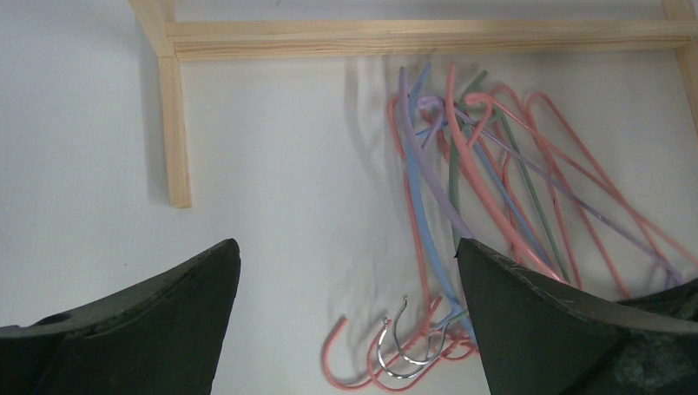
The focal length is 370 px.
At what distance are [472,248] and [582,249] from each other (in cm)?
33.3

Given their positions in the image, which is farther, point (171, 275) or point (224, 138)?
point (224, 138)

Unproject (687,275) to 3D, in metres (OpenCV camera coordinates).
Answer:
(0.385, 0.089, 0.416)

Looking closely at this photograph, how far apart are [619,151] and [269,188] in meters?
0.395

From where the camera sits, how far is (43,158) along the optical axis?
303mm

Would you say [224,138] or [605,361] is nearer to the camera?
[605,361]

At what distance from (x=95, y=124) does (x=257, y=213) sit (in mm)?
154

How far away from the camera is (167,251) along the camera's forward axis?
0.310 meters

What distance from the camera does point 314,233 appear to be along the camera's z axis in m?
0.338

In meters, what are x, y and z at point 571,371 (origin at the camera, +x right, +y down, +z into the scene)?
(0.044, 0.034, 0.072)

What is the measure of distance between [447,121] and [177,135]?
0.840 feet

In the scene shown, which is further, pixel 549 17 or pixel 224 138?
pixel 549 17

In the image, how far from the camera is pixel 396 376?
13.05 inches

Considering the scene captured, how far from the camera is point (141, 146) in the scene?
0.319 m

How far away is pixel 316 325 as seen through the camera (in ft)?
1.066

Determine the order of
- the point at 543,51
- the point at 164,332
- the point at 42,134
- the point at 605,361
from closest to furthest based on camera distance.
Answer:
the point at 605,361 → the point at 164,332 → the point at 42,134 → the point at 543,51

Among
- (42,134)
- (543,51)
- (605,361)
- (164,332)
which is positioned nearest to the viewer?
(605,361)

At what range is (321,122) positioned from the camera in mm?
355

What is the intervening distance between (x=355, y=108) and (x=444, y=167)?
10.7 cm

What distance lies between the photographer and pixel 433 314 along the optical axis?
13.69 inches

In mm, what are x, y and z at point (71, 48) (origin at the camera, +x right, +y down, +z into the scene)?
(-238, -128, 321)

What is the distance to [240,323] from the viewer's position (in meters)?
0.313

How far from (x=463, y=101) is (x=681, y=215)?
296 mm
